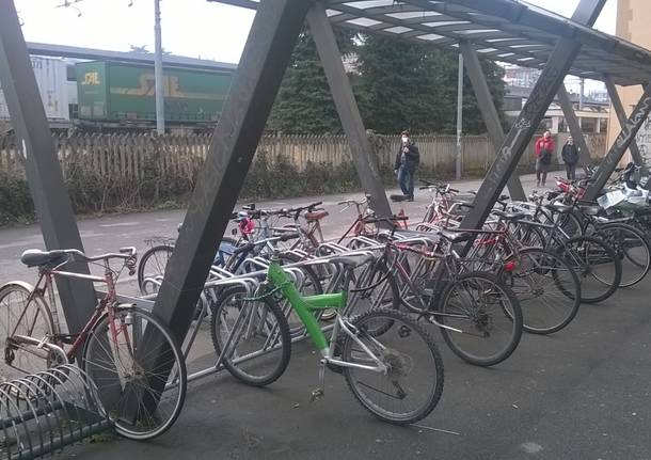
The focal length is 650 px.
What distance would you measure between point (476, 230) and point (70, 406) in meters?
3.48

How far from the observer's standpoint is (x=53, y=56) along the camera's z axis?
31.7m

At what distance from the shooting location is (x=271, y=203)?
1563 cm

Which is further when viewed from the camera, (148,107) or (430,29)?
(148,107)

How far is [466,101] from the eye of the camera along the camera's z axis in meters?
30.4

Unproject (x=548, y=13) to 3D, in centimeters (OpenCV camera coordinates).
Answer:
(193, -188, 568)

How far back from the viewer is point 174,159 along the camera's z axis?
14.8 meters

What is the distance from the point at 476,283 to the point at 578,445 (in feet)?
4.65

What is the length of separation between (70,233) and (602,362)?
3.75m

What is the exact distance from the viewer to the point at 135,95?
28.3 m

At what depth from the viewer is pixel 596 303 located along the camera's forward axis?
6.36 m

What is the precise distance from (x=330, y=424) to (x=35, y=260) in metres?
1.87

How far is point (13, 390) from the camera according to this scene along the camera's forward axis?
3457mm

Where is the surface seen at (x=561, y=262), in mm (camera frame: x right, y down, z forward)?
(1976, 268, 5465)

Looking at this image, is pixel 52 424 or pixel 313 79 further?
pixel 313 79

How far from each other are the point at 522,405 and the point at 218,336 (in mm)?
1965

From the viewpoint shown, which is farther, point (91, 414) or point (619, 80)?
point (619, 80)

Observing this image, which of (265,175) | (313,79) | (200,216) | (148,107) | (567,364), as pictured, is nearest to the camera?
(200,216)

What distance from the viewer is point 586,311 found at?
614 cm

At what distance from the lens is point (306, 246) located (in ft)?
19.1

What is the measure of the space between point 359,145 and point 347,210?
24.0ft

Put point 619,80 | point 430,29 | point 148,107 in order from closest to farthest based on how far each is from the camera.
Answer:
point 430,29, point 619,80, point 148,107

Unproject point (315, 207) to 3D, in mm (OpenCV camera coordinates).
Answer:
(-103, -227, 6633)
